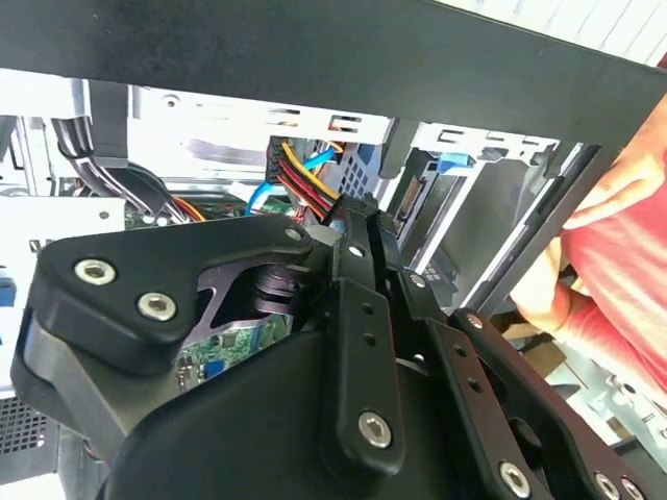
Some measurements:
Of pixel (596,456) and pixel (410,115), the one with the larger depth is pixel (410,115).
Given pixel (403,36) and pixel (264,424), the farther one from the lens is pixel (403,36).
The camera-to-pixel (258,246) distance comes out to 10 cm.
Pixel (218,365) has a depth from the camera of 48 cm.
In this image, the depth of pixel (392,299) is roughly 13 cm.
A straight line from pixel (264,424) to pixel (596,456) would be 7 cm long.
